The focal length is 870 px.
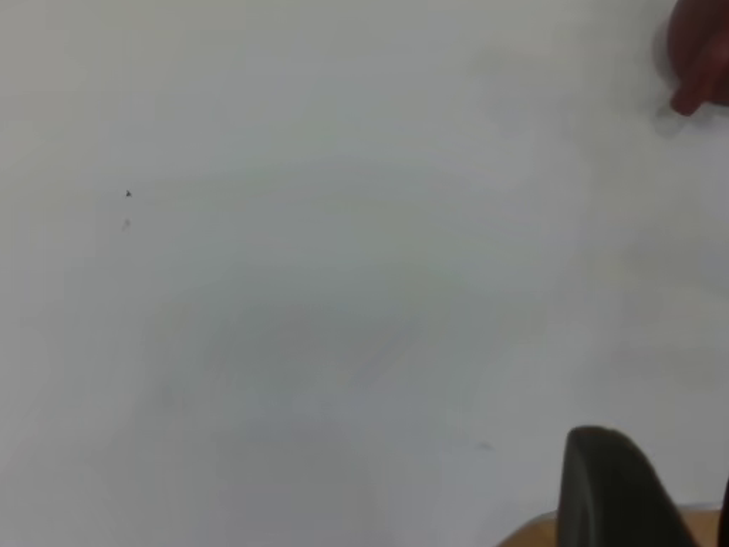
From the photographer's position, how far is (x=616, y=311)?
510 millimetres

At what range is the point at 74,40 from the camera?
59.5 cm

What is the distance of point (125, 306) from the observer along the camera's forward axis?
50.4cm

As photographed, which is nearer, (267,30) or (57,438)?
(57,438)

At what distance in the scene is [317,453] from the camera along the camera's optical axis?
0.47 m

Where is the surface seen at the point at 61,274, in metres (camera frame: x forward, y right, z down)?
(0.512, -0.178, 0.001)

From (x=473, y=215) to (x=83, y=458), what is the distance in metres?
0.27

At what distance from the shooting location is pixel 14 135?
557 mm

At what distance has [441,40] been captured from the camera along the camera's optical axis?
60.3 cm

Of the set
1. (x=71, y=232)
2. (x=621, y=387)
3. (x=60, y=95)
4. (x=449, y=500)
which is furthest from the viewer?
(x=60, y=95)

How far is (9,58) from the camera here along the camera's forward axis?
0.59 metres

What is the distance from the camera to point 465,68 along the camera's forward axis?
23.30 inches

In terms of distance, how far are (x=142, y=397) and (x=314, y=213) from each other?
0.15m

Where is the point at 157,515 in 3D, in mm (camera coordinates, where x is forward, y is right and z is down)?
(449, -107, 125)

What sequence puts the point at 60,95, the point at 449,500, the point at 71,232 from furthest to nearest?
the point at 60,95 → the point at 71,232 → the point at 449,500

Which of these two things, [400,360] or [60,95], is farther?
[60,95]

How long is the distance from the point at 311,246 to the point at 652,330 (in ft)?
0.67

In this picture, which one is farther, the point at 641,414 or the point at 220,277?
the point at 220,277

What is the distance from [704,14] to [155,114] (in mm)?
350

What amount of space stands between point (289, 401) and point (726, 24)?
0.34 metres

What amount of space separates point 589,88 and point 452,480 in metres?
0.28

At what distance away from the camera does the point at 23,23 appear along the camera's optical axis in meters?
0.60

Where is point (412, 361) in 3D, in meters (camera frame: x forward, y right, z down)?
(0.492, 0.027, 0.050)
